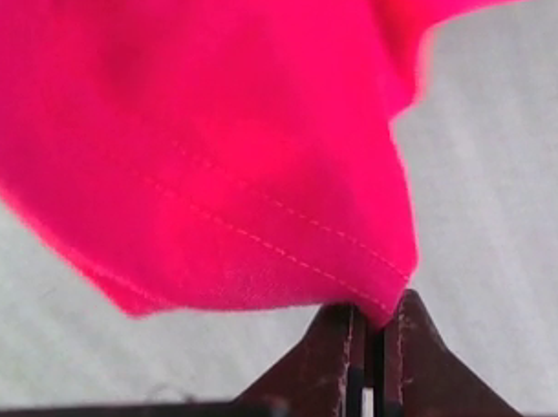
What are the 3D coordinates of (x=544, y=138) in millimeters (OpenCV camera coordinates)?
(88, -24, 229)

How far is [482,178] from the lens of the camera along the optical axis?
0.752 ft

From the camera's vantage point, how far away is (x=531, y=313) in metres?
0.263

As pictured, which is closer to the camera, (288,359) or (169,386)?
(288,359)

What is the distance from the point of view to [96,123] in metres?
0.144

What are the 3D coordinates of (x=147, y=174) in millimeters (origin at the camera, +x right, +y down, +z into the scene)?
(-25, -7, 145)

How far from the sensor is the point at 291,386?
3.58 inches

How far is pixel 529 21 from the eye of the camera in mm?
208

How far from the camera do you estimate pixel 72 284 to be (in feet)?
0.683

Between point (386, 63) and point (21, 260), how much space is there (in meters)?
0.110

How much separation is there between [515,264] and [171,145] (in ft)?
0.502

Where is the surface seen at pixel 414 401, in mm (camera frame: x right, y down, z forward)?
(16, 23, 84)

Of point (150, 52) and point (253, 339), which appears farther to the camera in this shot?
point (253, 339)

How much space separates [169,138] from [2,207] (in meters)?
0.071

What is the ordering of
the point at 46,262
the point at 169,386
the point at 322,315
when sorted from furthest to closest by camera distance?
the point at 169,386, the point at 46,262, the point at 322,315

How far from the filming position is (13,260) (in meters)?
0.201

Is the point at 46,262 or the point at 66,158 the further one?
the point at 46,262

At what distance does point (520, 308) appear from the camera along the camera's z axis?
260 millimetres

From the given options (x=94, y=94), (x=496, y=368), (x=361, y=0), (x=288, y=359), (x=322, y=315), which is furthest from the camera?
(x=496, y=368)

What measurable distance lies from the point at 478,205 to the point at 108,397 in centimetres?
13.2

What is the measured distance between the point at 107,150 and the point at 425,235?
122 millimetres

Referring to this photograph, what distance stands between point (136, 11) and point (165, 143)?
0.026 meters

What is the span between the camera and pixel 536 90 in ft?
0.722
